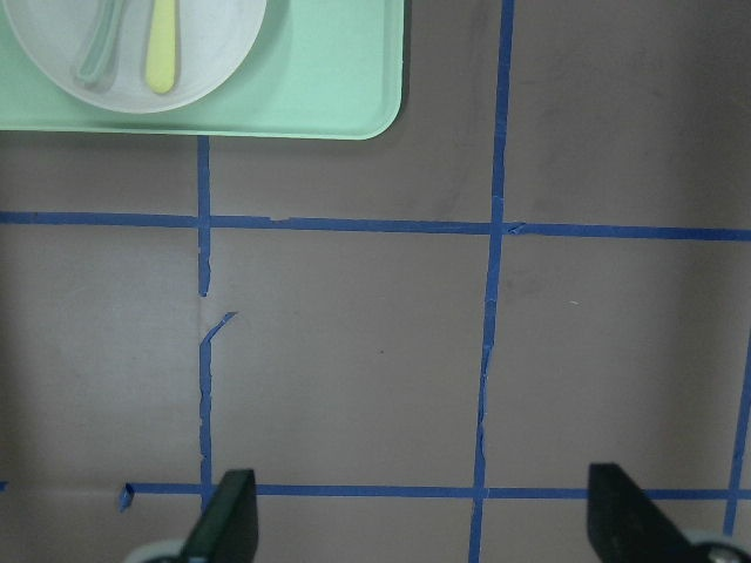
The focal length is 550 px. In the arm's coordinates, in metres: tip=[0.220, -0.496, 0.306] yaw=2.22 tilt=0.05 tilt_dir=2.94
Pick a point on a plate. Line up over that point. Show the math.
Plate: pixel (217, 34)
Going straight down, the gripper lands at: (382, 325)
Gap right in the image ~ -0.125 m
Gap up in the image ~ 0.236 m
Image right, in the arm's axes = (cos(yaw), sin(yaw)) = (cos(2.22), sin(2.22)) = (-0.605, 0.797)
Image up, in the arm's axes = (-sin(yaw), cos(yaw)) = (-0.797, -0.605)
Move = gap right * image right + gap up * image up = -0.125 * (-0.605, 0.797) + 0.236 * (-0.797, -0.605) = (-0.112, -0.242) m
Target = tip + move = (0.220, -0.496) + (-0.112, -0.242) = (0.108, -0.738) m
Distance to move = sqrt((-0.112)**2 + (-0.242)**2) = 0.267 m
Lined up before moving (within 0.02 m)? 0.267 >= 0.02, so no
